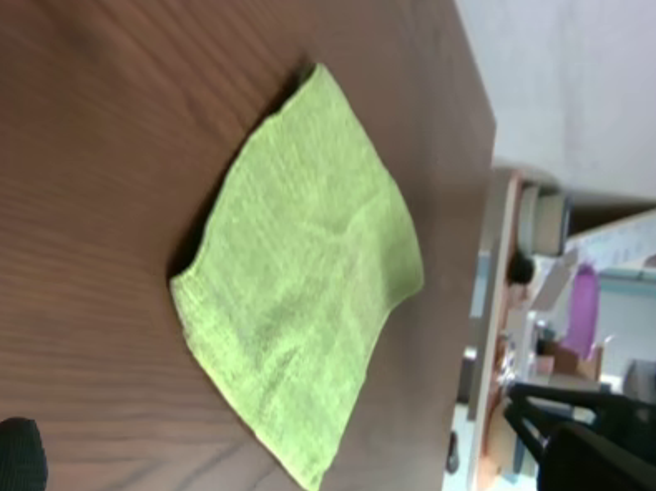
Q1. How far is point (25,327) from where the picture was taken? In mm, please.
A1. roughly 204 mm

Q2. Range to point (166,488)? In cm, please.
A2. roughly 29.2 cm

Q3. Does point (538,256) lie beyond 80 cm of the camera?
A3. yes

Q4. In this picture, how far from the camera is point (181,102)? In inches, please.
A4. roughly 10.8 in

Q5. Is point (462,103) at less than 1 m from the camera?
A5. yes

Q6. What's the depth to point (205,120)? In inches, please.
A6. roughly 11.5 in

